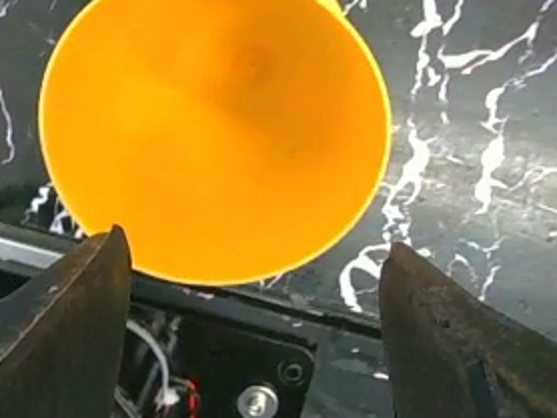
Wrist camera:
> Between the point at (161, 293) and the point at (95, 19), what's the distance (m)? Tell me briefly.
approx 0.216 m
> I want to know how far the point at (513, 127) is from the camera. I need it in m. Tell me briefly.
It's about 0.347 m away.
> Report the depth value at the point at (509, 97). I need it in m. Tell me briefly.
About 0.343 m.
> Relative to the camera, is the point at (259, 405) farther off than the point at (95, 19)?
Yes.
